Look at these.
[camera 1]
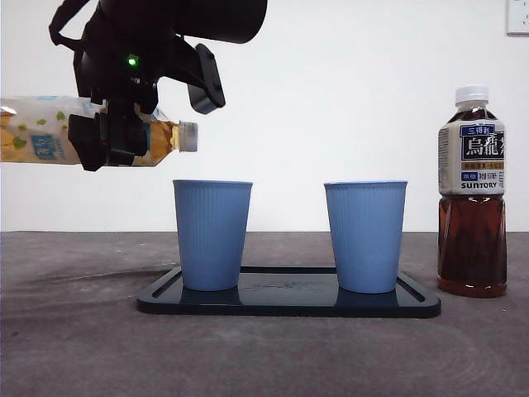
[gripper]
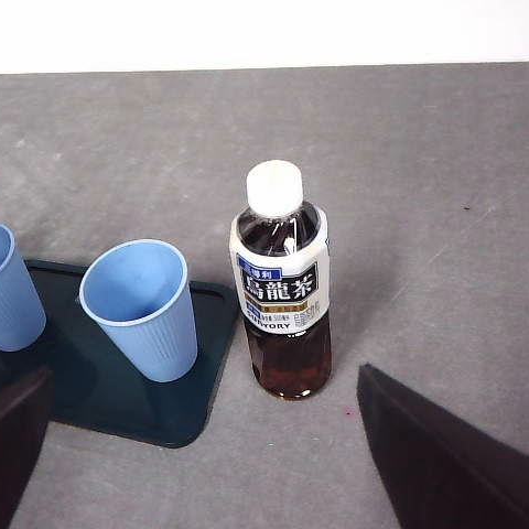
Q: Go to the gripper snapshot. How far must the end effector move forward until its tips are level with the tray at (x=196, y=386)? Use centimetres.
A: 24.8cm
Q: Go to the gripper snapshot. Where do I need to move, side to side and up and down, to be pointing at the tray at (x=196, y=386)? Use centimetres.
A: Left 0.7cm and down 17.6cm
